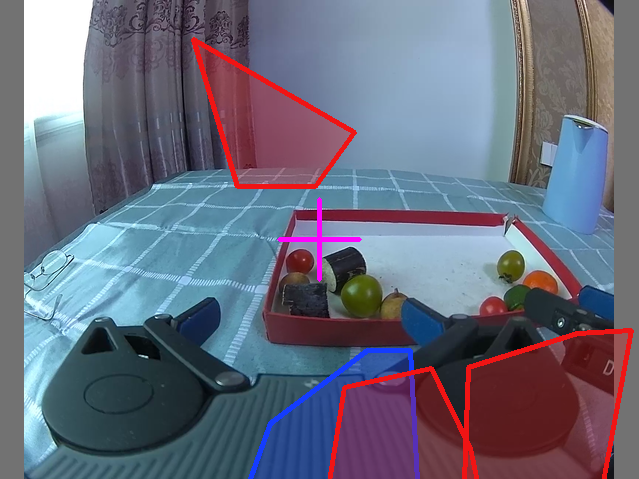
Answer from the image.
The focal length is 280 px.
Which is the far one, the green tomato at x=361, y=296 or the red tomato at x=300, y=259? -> red tomato
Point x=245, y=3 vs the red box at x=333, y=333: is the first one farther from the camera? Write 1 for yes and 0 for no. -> 1
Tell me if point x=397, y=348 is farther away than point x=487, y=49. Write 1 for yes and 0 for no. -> 0
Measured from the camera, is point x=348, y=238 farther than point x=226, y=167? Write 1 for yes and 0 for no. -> 0
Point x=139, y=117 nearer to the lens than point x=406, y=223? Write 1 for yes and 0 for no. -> 0
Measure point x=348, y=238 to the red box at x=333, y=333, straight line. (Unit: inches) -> 6.6
